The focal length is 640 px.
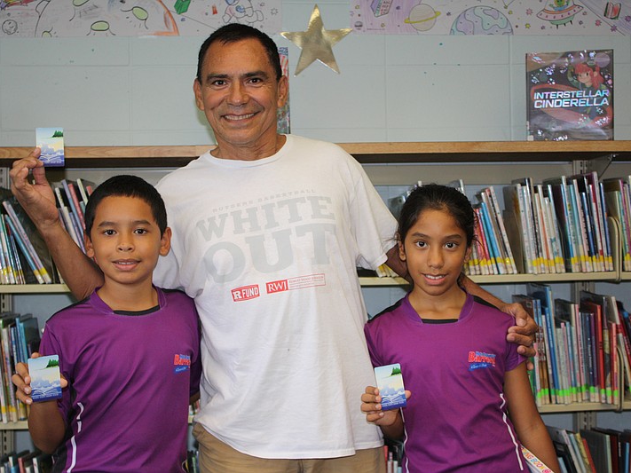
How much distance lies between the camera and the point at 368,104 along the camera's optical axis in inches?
121

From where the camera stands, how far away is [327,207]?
1771 mm

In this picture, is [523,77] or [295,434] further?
[523,77]

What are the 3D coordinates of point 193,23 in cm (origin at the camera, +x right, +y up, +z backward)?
(-58, 101, -301)

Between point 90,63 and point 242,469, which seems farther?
point 90,63

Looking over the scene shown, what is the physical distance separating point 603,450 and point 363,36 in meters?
2.16

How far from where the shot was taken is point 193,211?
1.79 m

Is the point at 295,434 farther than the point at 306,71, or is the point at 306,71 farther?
the point at 306,71

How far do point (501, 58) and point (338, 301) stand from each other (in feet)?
6.38

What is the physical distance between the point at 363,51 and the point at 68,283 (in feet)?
6.15

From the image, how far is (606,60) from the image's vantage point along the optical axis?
2776 mm

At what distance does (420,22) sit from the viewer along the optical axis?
122 inches

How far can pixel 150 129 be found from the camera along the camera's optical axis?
3.02 metres

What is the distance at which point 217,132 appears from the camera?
5.96 feet

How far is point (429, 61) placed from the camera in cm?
311

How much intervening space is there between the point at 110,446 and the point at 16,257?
4.03ft

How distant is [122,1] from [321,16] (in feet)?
3.10

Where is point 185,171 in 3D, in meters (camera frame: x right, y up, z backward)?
(-0.38, 0.19, -1.86)

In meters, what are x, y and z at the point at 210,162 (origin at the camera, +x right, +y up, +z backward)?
(-0.31, 0.21, -1.85)

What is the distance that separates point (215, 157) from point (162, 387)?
0.67m

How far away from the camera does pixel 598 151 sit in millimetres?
2709
